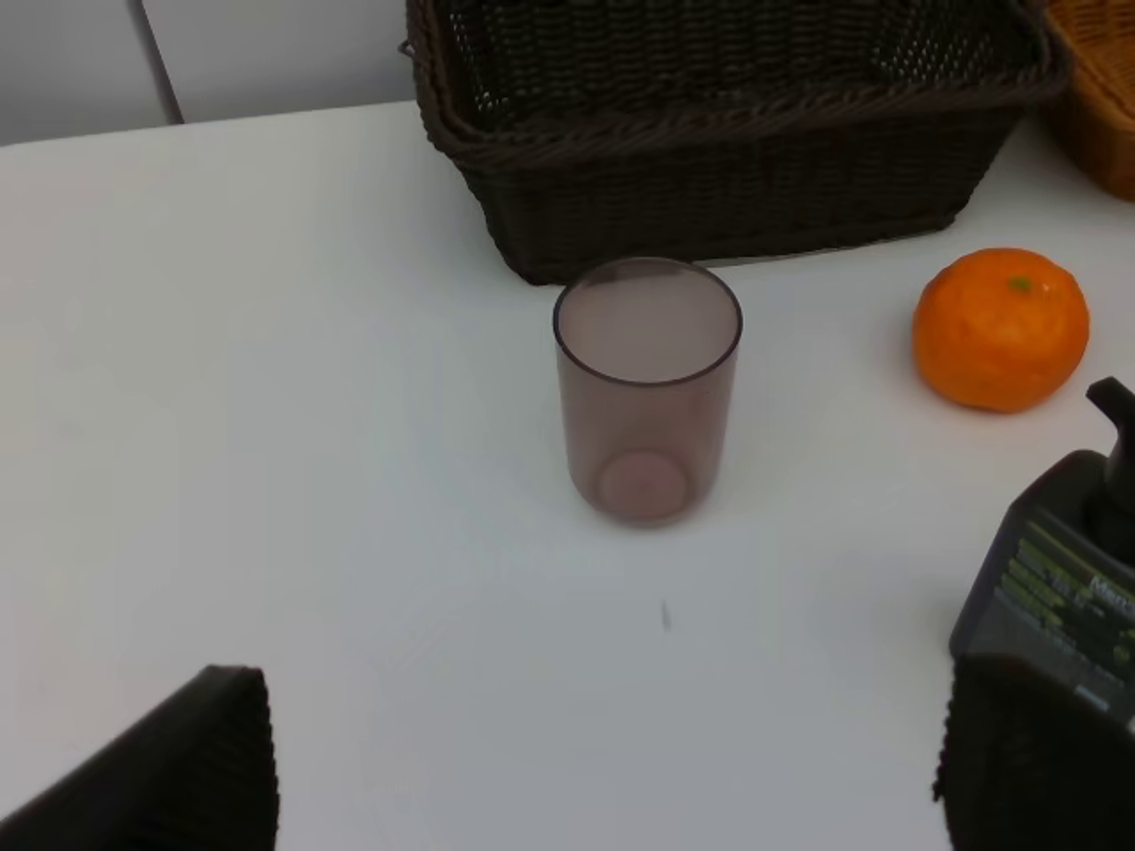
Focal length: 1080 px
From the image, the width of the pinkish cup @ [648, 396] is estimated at 0.064 m.
